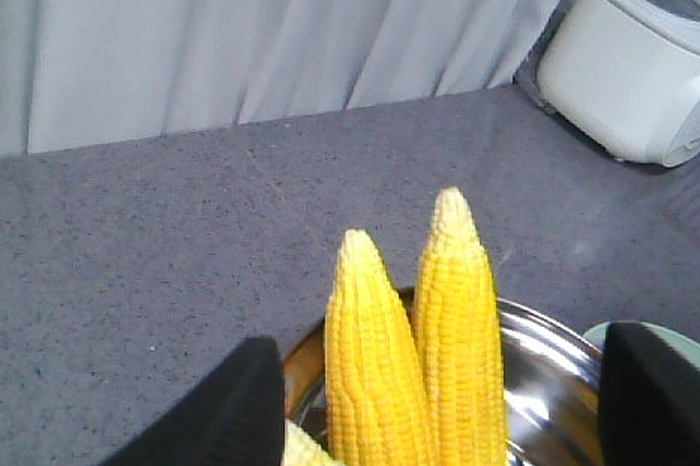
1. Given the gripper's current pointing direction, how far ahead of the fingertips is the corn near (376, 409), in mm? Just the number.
176
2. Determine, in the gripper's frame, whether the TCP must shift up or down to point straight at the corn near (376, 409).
down
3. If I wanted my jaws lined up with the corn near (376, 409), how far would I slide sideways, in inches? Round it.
left: 1
